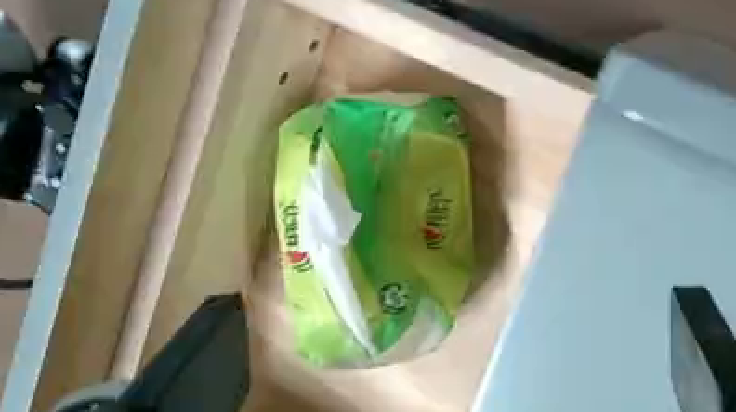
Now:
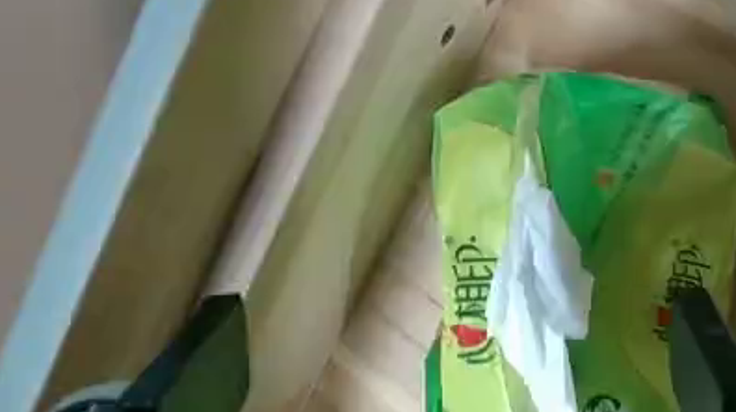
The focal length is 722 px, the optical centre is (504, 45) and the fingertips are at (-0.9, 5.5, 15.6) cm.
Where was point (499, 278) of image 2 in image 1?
[301, 222]
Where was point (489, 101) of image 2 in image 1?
[300, 120]
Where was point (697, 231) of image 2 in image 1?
[440, 181]
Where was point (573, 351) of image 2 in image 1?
[365, 259]
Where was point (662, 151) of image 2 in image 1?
[400, 138]
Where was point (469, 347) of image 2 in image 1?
[297, 263]
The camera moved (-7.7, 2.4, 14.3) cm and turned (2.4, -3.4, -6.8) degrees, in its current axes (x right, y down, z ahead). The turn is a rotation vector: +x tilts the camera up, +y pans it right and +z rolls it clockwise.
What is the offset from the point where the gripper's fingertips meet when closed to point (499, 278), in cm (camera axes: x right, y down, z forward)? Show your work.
Same point in image 1: (301, 222)
Lens distortion: small
Corrected for the turn = (301, 222) rotated by (-2.4, 3.4, 6.8) degrees = (324, 229)
Shift in x = 324 − 499 = -175 px
Pixels from centre = 324 − 504 = -180 px
Depth = (focal length × move right − pixels from centre × move ahead) ÷ shift = (722 × (-7.7) − (-180) × 14.3) ÷ (-175) = (-5559.4 − (-2574)) ÷ (-175) = -2985.4 ÷ (-175) = 17.1 cm
Right of the camera = (x − centre x) × depth ÷ focal length = (499 − 504) × 17.1 ÷ 722 = -0.1 cm
Down from the camera = (y − centre y) × depth ÷ focal length = (278 − 45) × 17.1 ÷ 722 = 5.5 cm
Offset = (right, down, depth) − fingertips = (-0.1, 5.5, 17.1) − (-0.9, 5.5, 15.6) = (0.8, 0.0, 1.5) cm
Would closing now pinch that exact spot? no
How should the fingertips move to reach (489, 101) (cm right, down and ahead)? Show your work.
Same point in image 1: (300, 120)
Lens distortion: small
Corrected for the turn = (300, 120) rotated by (-2.4, 3.4, 6.8) degrees = (336, 127)
Shift in x = 336 − 489 = -153 px
Pixels from centre = 336 − 504 = -168 px
Depth = (focal length × move right − pixels from centre × move ahead) ÷ shift = (722 × (-7.7) − (-168) × 14.3) ÷ (-153) = (-5559.4 − (-2402.4)) ÷ (-153) = -3157 ÷ (-153) = 20.6 cm
Right of the camera = (x − centre x) × depth ÷ focal length = (489 − 504) × 20.6 ÷ 722 = -0.4 cm
Down from the camera = (y − centre y) × depth ÷ focal length = (101 − 45) × 20.6 ÷ 722 = 1.6 cm
Offset = (right, down, depth) − fingertips = (-0.4, 1.6, 20.6) − (-0.9, 5.5, 15.6) = (0.5, -3.9, 5.0) cm
Would closing now pinch that exact spot? no
